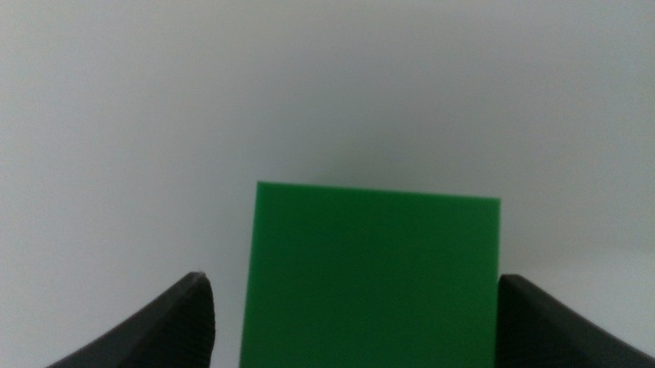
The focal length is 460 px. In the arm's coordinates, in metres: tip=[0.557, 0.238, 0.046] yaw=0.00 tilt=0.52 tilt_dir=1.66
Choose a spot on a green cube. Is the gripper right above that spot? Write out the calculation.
Green cube: pixel (375, 276)
Spot straight below the gripper: (353, 306)
Error right in the image ≈ 0.004 m
Error up in the image ≈ 0.008 m
Image right, in the arm's axes = (cos(yaw), sin(yaw)) = (cos(0.00), sin(0.00)) = (1.000, 0.000)
Image up, in the arm's axes = (-sin(yaw), cos(yaw)) = (0.000, 1.000)
Move = error right * image right + error up * image up = 0.004 * (1.000, 0.000) + 0.008 * (0.000, 1.000) = (0.004, 0.008) m
Target = tip + move = (0.557, 0.238) + (0.004, 0.008) = (0.561, 0.246) m
Length of the move = sqrt(0.004^2 + 0.008^2) = 0.009 m
Lined up (within 0.02 m)? 0.009 < 0.02, so yes
